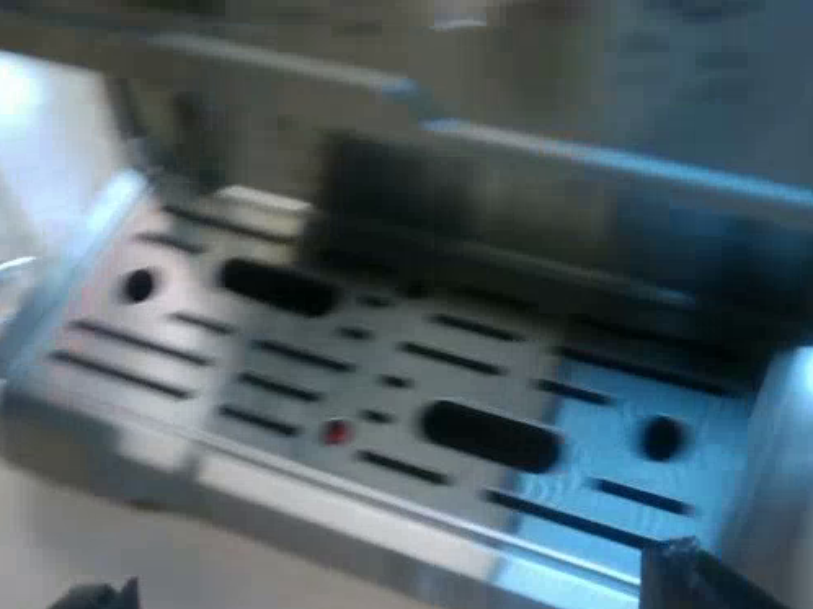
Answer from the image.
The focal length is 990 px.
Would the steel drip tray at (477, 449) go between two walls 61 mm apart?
no
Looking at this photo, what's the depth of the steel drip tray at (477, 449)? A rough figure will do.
approx. 36 cm
